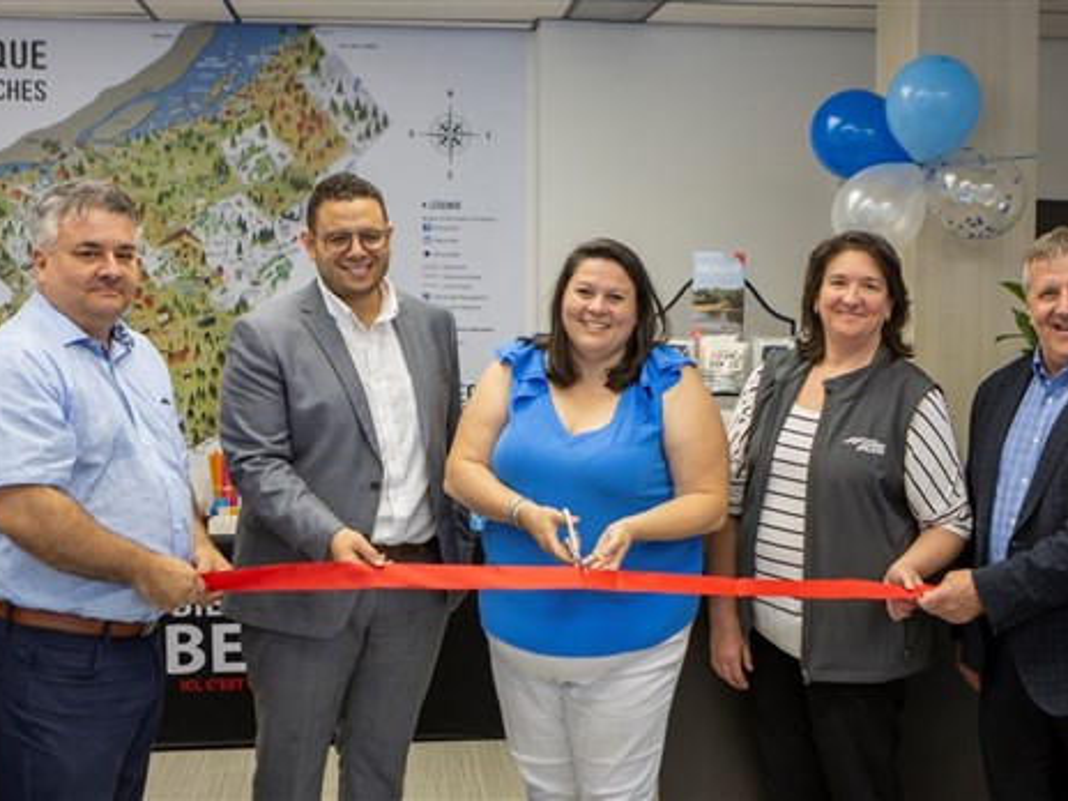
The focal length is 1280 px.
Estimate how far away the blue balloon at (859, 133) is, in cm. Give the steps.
Edges: (810, 143), (887, 122)
Physical size ≈ 26.6 cm
Size in the image = √((887 - 810)² + (143 - 122)²) = 80 px
Distance = focal length · physical size / size in the image = 1280 · 26.6 / 80 = 425.6 cm
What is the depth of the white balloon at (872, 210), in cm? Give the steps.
Edges: (832, 206), (925, 206)
Physical size ≈ 29.3 cm
Size in the image = 925 - 832 = 93 px
Distance = focal length · physical size / size in the image = 1280 · 29.3 / 93 = 403.3 cm
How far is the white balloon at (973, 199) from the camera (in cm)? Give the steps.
Edges: (926, 195), (1026, 195)
Physical size ≈ 32.7 cm
Size in the image = 1026 - 926 = 100 px
Distance = focal length · physical size / size in the image = 1280 · 32.7 / 100 = 418.6 cm
